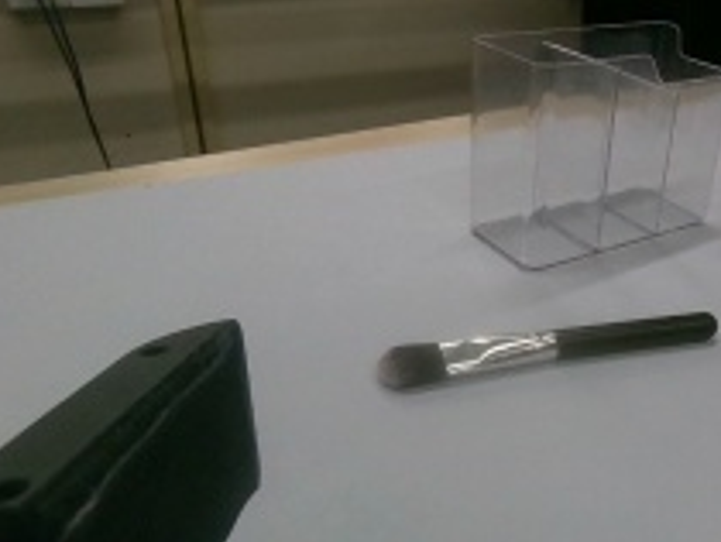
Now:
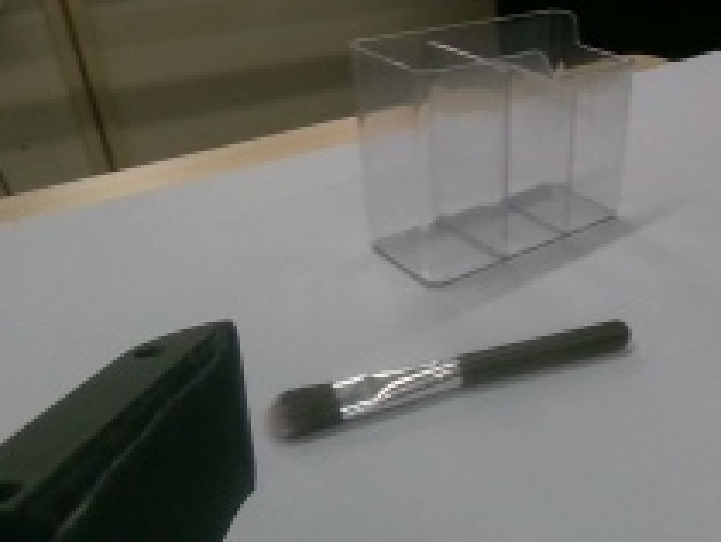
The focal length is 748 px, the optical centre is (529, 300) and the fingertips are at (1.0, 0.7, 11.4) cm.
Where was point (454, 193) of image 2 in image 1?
[555, 188]
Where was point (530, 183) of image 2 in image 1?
[624, 186]
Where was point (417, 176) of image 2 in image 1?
[521, 169]
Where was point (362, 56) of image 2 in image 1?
[483, 50]
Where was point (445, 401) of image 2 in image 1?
[540, 371]
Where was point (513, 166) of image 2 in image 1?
[611, 167]
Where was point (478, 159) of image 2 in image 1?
[580, 158]
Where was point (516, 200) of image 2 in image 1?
[610, 200]
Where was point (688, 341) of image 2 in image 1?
out of view
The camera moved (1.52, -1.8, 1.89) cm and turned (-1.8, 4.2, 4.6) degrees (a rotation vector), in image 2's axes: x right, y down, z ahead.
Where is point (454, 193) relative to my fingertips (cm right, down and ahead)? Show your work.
Match in image 1: (555, 188)
Lens distortion: small
With the camera's turn undone = (555, 188) rotated by (1.8, -4.2, -4.6) degrees = (490, 164)
Shift in x = 490 - 454 = 36 px
Pixels from centre = 490 - 529 = -39 px
Depth = (focal length · move right - pixels from centre · move ahead) / shift = (748 · 1.52 - (-39) · 1.89) / 36 = (1136.96 - (-73.71)) / 36 = 1210.67 / 36 = 33.6 cm
Right of the camera = (x - centre x) · depth / focal length = (454 - 529) · 33.6 / 748 = -3.4 cm
Down from the camera = (y - centre y) · depth / focal length = (193 - 300) · 33.6 / 748 = -4.8 cm
Offset = (right, down, depth) - fingertips = (-3.4, -4.8, 33.6) - (1.0, 0.7, 11.4) = (-4.4, -5.5, 22.2) cm
Would the fingertips close on that exact spot? no
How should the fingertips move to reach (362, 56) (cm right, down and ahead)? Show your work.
Match in image 1: (483, 50)
Lens distortion: small
With the camera's turn undone = (483, 50) rotated by (1.8, -4.2, -4.6) degrees = (406, 28)
Shift in x = 406 - 362 = 44 px
Pixels from centre = 406 - 529 = -123 px
Depth = (focal length · move right - pixels from centre · move ahead) / shift = (748 · 1.52 - (-123) · 1.89) / 44 = (1136.96 - (-232.47)) / 44 = 1369.43 / 44 = 31.1 cm
Right of the camera = (x - centre x) · depth / focal length = (362 - 529) · 31.1 / 748 = -6.9 cm
Down from the camera = (y - centre y) · depth / focal length = (56 - 300) · 31.1 / 748 = -10.1 cm
Offset = (right, down, depth) - fingertips = (-6.9, -10.1, 31.1) - (1.0, 0.7, 11.4) = (-7.9, -10.8, 19.7) cm
Would the fingertips close on that exact spot? no
